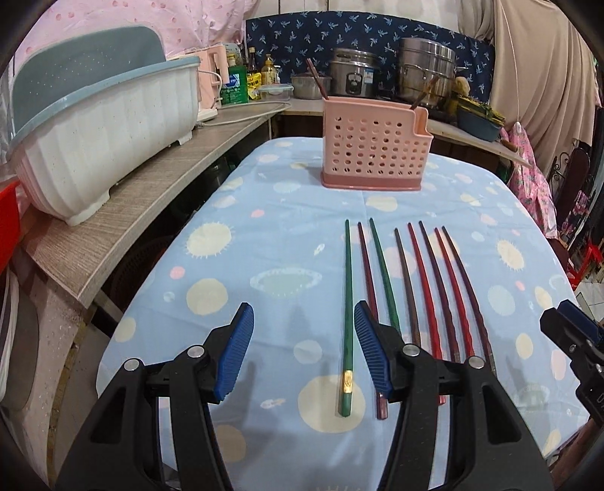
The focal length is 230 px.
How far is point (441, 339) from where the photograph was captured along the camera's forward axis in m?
0.183

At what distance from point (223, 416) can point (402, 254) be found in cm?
25.4

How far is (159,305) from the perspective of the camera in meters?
0.215

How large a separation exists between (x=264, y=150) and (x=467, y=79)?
1231 mm

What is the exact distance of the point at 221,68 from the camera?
563 millimetres

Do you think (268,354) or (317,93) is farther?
(317,93)

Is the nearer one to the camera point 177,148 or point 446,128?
point 177,148

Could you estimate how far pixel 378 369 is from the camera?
77mm

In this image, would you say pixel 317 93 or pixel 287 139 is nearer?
pixel 287 139

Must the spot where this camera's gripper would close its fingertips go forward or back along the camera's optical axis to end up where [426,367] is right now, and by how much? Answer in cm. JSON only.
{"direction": "back", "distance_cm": 6.7}

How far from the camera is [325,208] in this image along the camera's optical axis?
33.4 cm

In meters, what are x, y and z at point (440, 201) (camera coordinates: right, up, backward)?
(0.241, 0.077, -0.351)

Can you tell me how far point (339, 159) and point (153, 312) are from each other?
1.096 feet

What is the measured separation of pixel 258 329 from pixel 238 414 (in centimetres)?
8.3

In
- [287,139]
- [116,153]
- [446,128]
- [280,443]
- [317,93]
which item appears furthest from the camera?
[317,93]

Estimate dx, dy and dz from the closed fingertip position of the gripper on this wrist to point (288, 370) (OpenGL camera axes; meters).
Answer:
(-0.011, -0.070, -0.044)

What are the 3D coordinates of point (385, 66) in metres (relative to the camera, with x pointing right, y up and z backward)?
(0.458, 0.988, -0.942)

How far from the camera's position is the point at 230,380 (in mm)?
74

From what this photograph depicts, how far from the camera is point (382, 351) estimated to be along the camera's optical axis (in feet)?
0.254

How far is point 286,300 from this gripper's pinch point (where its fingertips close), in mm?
98

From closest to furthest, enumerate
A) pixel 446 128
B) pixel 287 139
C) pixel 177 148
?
pixel 177 148, pixel 287 139, pixel 446 128

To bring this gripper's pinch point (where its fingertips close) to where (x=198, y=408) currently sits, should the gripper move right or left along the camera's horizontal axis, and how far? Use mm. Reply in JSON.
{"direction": "left", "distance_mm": 29}

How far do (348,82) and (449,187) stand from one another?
0.751 metres

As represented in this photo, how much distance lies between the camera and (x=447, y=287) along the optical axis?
22.6 cm

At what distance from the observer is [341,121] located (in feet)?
0.990

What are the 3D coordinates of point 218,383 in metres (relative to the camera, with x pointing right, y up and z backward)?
(-0.028, -0.046, -0.064)
